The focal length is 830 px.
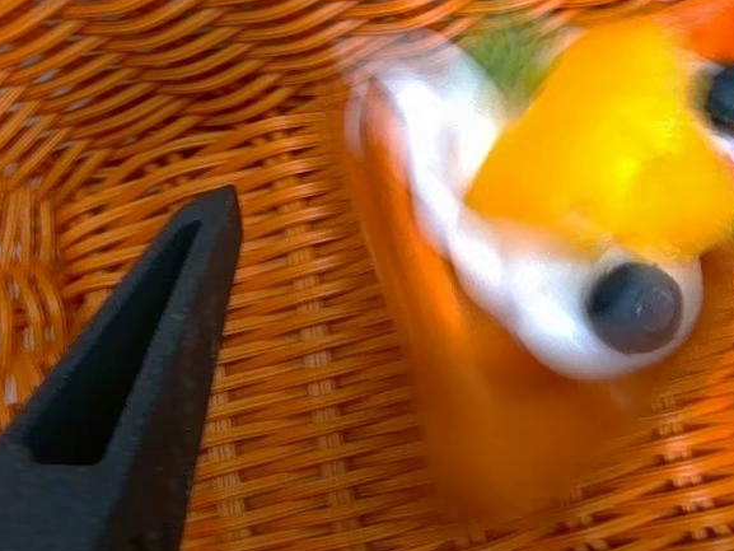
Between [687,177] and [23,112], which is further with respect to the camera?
[23,112]

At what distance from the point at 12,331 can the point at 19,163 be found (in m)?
0.040

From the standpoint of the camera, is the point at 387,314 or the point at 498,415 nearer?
the point at 498,415

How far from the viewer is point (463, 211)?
14.4 cm

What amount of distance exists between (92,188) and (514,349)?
0.120 m

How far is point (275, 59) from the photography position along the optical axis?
7.59 inches

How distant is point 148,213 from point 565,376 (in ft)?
0.372

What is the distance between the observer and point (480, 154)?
143 mm

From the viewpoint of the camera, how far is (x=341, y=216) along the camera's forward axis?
198 mm

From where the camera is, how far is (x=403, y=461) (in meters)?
0.187

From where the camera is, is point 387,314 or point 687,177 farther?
point 387,314

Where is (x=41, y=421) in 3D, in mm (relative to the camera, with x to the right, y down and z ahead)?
(-32, 15, 85)

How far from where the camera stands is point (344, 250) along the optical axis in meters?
0.197

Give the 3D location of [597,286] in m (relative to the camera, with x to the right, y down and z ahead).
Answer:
(0.038, 0.002, 0.132)

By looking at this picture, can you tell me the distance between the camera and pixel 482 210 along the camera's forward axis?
0.142 meters

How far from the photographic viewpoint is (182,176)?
0.206m

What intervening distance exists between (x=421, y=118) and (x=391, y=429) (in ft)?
0.246
